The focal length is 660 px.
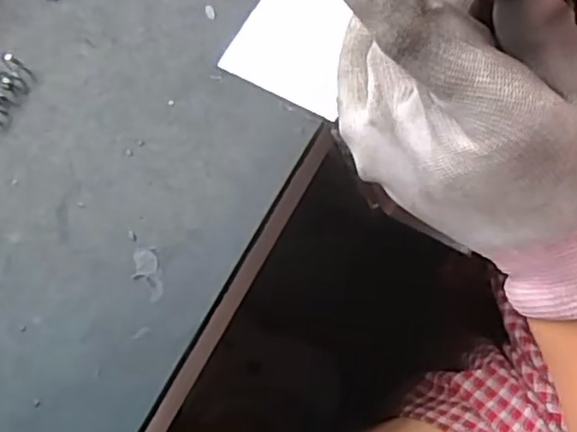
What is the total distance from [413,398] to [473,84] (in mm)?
283

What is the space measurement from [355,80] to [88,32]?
14.9cm

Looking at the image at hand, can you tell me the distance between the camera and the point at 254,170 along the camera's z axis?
289 millimetres

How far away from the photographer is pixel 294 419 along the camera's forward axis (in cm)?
64.1

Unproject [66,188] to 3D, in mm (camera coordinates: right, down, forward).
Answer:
(-93, -12, 297)

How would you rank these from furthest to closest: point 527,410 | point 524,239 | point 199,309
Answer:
point 527,410 → point 199,309 → point 524,239

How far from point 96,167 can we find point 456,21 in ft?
0.59

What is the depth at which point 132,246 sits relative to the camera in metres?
0.29

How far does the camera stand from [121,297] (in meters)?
0.28

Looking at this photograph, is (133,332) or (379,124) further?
(133,332)

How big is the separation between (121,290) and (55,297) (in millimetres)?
27

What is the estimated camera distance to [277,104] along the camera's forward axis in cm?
29.2

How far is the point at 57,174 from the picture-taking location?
11.78 inches

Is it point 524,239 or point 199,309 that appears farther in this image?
point 199,309

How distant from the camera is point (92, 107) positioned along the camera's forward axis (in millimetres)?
305

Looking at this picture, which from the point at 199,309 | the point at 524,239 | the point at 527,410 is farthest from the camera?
the point at 527,410

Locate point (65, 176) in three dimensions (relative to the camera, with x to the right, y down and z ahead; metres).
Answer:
(-0.094, -0.017, 0.298)

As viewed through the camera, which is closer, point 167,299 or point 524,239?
point 524,239

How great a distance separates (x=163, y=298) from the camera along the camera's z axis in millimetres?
278

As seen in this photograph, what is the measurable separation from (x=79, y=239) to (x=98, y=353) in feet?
0.16

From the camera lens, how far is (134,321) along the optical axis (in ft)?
0.91

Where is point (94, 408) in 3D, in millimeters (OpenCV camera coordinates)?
(-73, 74, 269)

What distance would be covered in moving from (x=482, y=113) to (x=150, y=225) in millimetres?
159
